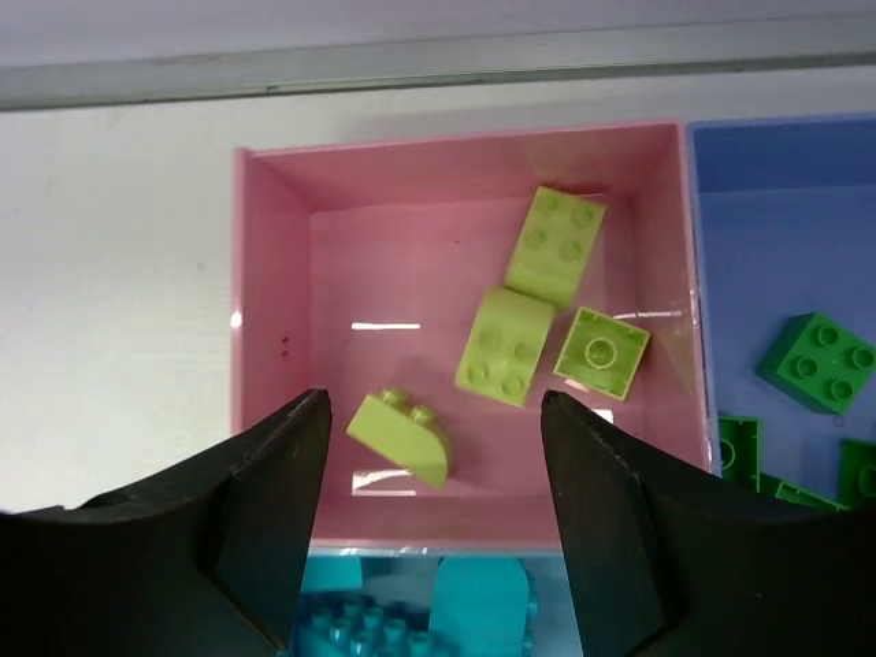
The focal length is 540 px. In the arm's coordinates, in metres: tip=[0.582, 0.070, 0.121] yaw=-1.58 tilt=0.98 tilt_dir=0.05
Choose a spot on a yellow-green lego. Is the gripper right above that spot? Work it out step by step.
Yellow-green lego: pixel (561, 229)
Spot straight below the gripper: (457, 399)
Offset right in the picture: about 0.048 m
Offset up in the picture: about 0.074 m
Picture right, in the arm's axes = (cos(yaw), sin(yaw)) = (cos(-1.58), sin(-1.58)) = (-0.009, -1.000)
Picture up, in the arm's axes = (-sin(yaw), cos(yaw)) = (1.000, -0.009)
Move = offset right * picture right + offset up * picture up = 0.048 * (-0.009, -1.000) + 0.074 * (1.000, -0.009) = (0.074, -0.049) m
New position = tip + move = (0.582, 0.070) + (0.074, -0.049) = (0.656, 0.021) m
Length of the move = sqrt(0.074^2 + (-0.049)^2) = 0.089 m
Lined up (within 0.02 m)? 0.089 >= 0.02, so no
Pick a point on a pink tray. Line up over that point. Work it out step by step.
Pink tray: pixel (372, 247)
Spot straight below the gripper: (457, 399)
Offset right in the picture: about -0.041 m
Offset up in the picture: about 0.075 m
Picture right, in the arm's axes = (cos(yaw), sin(yaw)) = (cos(-1.58), sin(-1.58)) = (-0.009, -1.000)
Picture up, in the arm's axes = (-sin(yaw), cos(yaw)) = (1.000, -0.009)
Move = offset right * picture right + offset up * picture up = -0.041 * (-0.009, -1.000) + 0.075 * (1.000, -0.009) = (0.075, 0.040) m
New position = tip + move = (0.582, 0.070) + (0.075, 0.040) = (0.657, 0.110) m
Length of the move = sqrt(0.075^2 + 0.040^2) = 0.085 m
Already lined up (within 0.02 m)? 0.085 >= 0.02, so no
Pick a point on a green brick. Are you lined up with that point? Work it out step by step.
Green brick: pixel (816, 362)
Spot straight below the gripper: (457, 399)
Offset right in the picture: about 0.151 m
Offset up in the picture: about 0.014 m
Picture right, in the arm's axes = (cos(yaw), sin(yaw)) = (cos(-1.58), sin(-1.58)) = (-0.009, -1.000)
Picture up, in the arm's axes = (-sin(yaw), cos(yaw)) = (1.000, -0.009)
Move = offset right * picture right + offset up * picture up = 0.151 * (-0.009, -1.000) + 0.014 * (1.000, -0.009) = (0.013, -0.151) m
New position = tip + move = (0.582, 0.070) + (0.013, -0.151) = (0.595, -0.081) m
Length of the move = sqrt(0.013^2 + (-0.151)^2) = 0.152 m
Lined up (within 0.02 m)? 0.152 >= 0.02, so no
